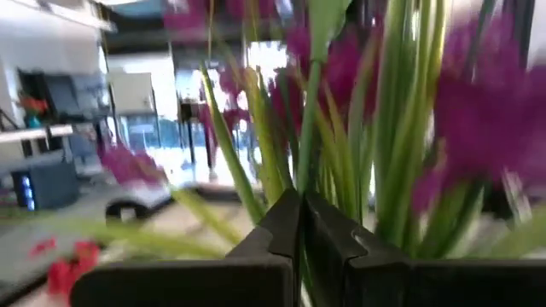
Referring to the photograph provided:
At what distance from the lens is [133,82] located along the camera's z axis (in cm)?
417.6

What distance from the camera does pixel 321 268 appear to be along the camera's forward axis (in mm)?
79

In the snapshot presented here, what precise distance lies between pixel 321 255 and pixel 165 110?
15.118ft

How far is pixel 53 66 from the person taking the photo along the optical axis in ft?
11.500

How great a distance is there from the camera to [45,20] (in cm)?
342.4

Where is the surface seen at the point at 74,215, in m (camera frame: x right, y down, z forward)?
(-1.965, 0.579, 2.671)

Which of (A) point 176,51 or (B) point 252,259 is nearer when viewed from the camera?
(B) point 252,259

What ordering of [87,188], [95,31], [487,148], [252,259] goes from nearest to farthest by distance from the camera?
[252,259] < [487,148] < [87,188] < [95,31]

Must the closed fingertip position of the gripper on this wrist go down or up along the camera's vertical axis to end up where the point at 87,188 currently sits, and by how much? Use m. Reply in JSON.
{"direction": "down", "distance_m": 0.382}

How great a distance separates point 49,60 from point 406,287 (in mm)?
4642

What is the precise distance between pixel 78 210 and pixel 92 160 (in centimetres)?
112.0

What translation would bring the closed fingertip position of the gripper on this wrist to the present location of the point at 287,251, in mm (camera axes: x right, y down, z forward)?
(-7, 2, -48)

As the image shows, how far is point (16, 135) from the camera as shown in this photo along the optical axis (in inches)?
99.37

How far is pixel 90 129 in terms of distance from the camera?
3.615m

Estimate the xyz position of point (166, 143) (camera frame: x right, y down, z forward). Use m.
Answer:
(-1.727, -0.197, 4.367)

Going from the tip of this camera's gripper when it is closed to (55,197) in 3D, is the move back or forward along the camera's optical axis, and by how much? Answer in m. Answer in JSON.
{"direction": "forward", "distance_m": 2.693}

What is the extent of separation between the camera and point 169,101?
14.061ft

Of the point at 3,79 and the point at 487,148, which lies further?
the point at 3,79

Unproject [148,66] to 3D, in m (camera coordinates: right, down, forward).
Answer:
(-1.962, -1.370, 4.217)

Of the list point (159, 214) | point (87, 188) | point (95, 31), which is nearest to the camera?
point (159, 214)

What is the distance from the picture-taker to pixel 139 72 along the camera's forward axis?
13.834ft

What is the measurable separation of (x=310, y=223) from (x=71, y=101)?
157.46 inches

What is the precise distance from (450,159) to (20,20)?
4.639 meters

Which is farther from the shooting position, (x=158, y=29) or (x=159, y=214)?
(x=158, y=29)

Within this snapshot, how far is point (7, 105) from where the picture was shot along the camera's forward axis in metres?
2.859

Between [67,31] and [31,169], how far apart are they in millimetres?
2130

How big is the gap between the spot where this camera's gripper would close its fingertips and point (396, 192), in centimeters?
3.8
